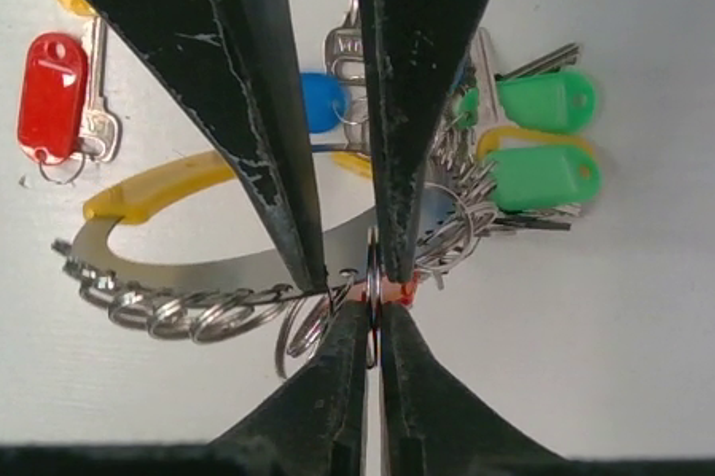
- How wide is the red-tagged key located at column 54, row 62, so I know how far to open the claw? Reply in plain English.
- Just about 2.4 cm.
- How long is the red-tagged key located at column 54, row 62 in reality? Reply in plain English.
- close to 4.9 cm
